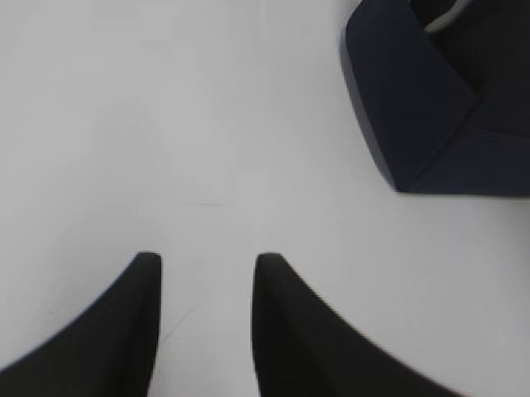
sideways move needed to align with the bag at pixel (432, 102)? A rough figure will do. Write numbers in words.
Right by seventeen centimetres.
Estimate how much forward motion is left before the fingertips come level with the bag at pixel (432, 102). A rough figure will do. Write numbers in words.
Twenty-eight centimetres.
